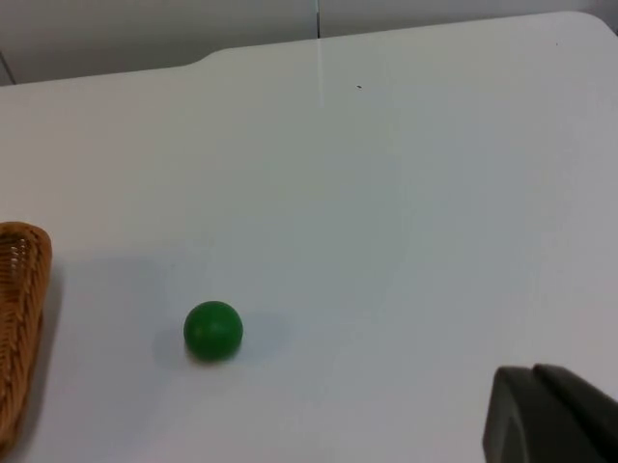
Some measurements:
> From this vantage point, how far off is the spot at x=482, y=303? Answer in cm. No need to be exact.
46
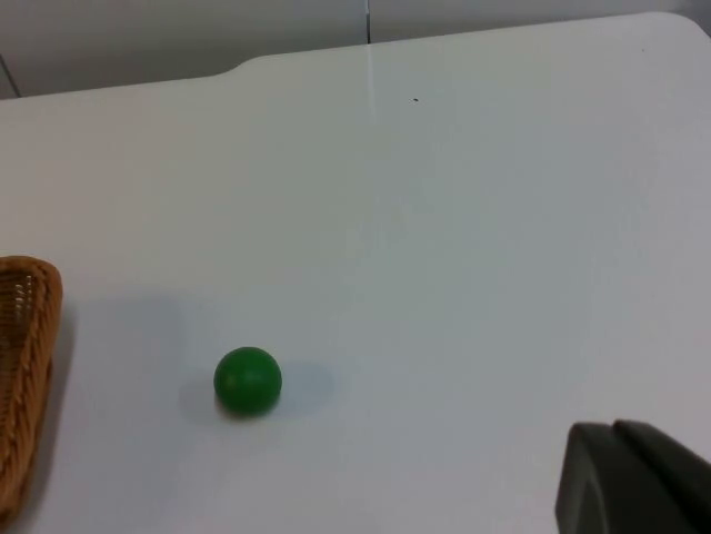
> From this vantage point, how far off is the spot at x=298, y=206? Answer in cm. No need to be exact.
58
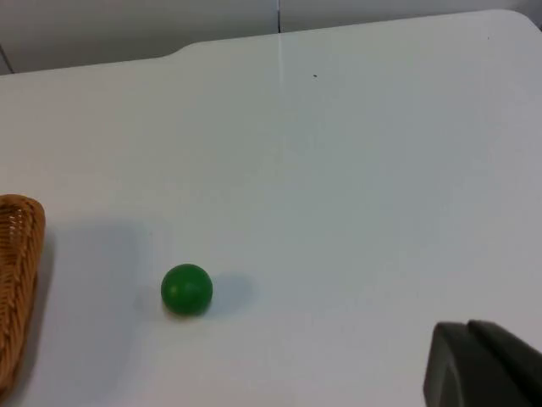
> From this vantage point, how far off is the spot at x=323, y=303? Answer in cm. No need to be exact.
44
